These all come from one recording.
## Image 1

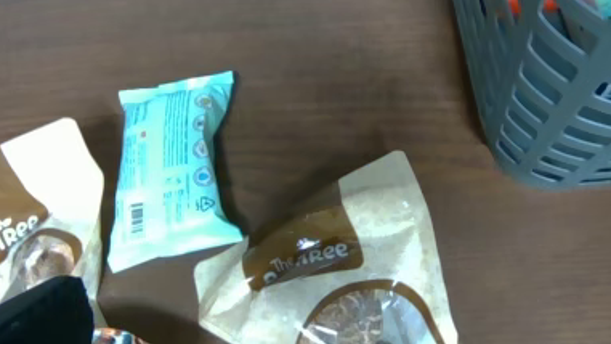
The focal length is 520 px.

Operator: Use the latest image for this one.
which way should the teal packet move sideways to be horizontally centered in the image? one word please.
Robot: right
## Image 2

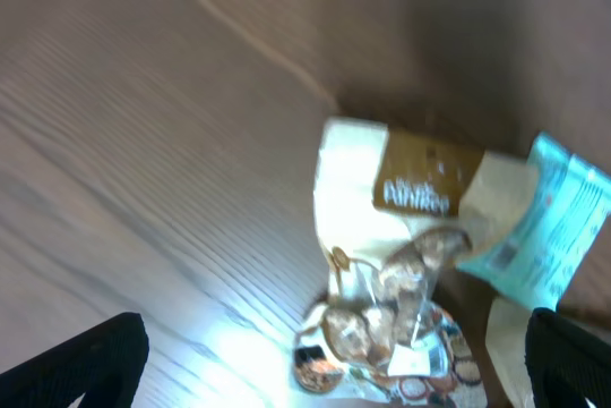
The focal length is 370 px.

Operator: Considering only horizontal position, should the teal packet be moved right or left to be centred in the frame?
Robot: left
